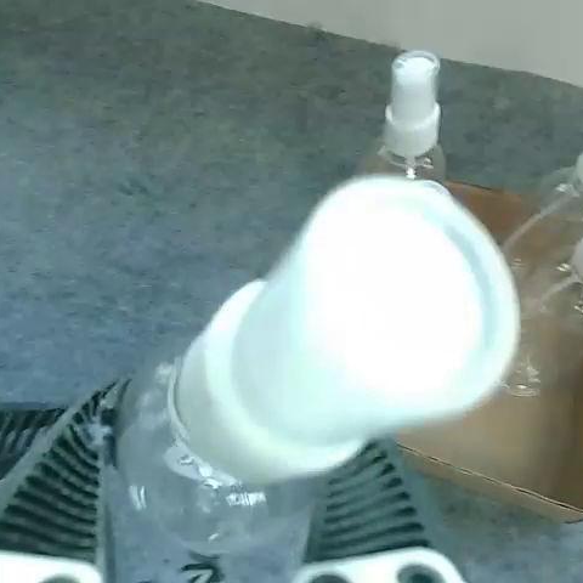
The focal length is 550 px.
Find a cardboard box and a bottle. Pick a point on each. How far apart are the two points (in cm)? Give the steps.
Cardboard box: pixel (541, 454), depth ~ 27.4 cm
Bottle: pixel (408, 152), depth ~ 24.6 cm
Offset in the image plane ~ 16.2 cm
Depth offset = 27.4 - 24.6 = 2.8 cm
Distance = sqrt(offset in the image plane**2 + depth offset**2) = sqrt(16.2**2 + 2.8**2) = 16.4 cm
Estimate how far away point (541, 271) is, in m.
0.243
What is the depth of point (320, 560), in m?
0.082
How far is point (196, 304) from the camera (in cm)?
33.8
